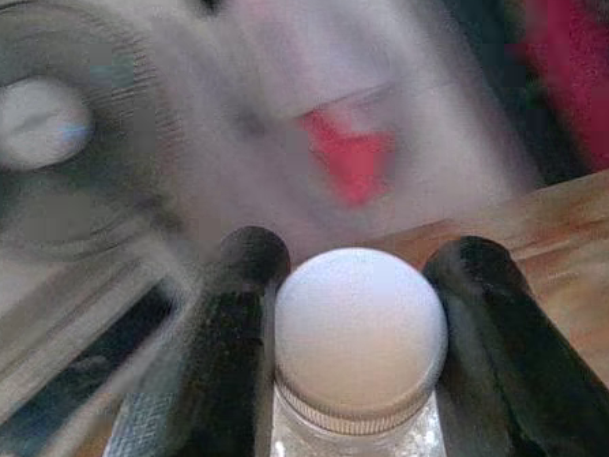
the spot at pixel x=438, y=287 distance to camera - 9cm
the spot at pixel x=252, y=64 or the spot at pixel x=447, y=310 in front - the spot at pixel x=447, y=310
the spot at pixel x=387, y=98 z-depth - 82cm
range the spot at pixel x=120, y=429 to the spot at pixel x=387, y=98 - 80cm
